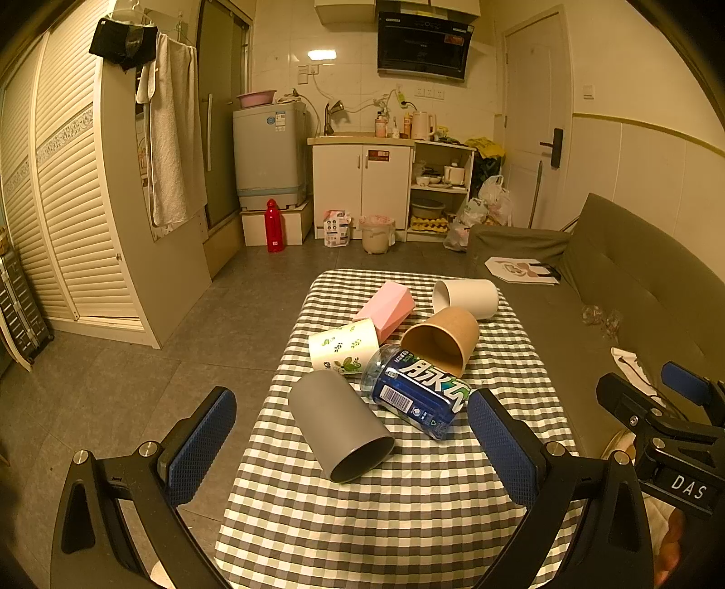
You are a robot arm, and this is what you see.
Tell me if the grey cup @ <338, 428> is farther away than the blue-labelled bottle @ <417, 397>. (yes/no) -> no
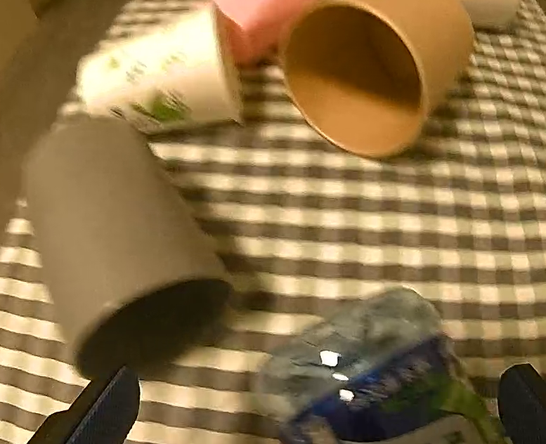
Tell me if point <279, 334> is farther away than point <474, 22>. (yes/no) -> no
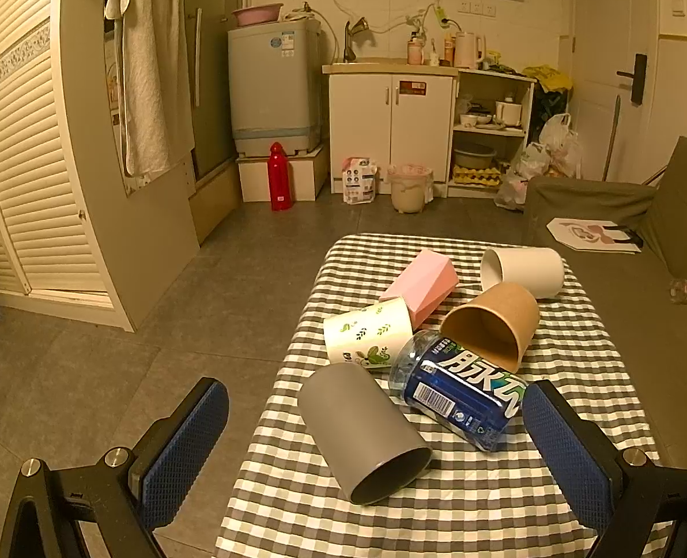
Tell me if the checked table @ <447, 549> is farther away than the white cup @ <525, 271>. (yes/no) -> no
